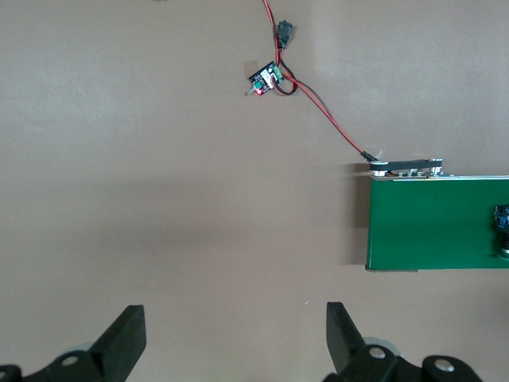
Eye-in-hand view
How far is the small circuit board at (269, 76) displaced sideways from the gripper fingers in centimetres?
2.9 right
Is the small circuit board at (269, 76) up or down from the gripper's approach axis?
up
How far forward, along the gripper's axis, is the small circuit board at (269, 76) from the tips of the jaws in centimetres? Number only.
35.9
